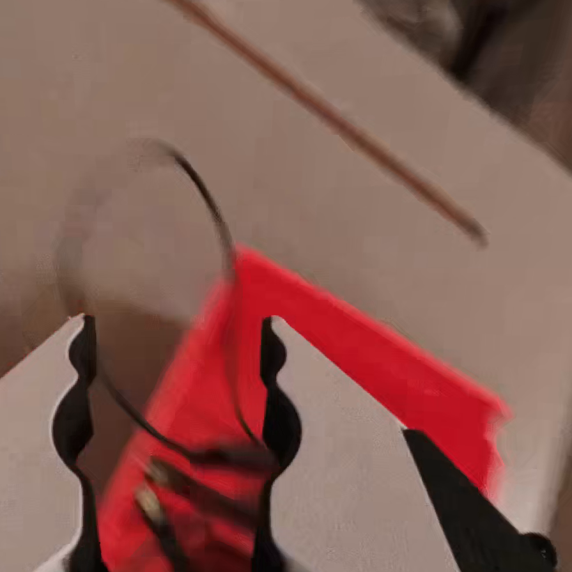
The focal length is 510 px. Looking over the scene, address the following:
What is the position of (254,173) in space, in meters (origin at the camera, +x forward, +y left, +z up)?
(0.511, 0.039, 0.100)

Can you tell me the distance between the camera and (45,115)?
1.432 ft

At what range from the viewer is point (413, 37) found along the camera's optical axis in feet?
6.599

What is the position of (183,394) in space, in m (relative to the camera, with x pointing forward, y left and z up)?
(0.385, 0.083, -0.086)

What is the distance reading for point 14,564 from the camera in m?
0.058

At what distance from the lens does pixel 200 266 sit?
0.443 m

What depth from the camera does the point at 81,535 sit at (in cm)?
6.4

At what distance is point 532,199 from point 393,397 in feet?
1.189

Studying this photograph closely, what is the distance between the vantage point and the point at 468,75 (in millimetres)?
1994

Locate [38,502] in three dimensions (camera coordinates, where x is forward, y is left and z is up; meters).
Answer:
(0.068, 0.038, -0.033)

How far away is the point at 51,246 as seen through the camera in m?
0.390

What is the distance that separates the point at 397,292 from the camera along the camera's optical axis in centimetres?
52.6

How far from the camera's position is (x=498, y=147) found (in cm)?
68.2
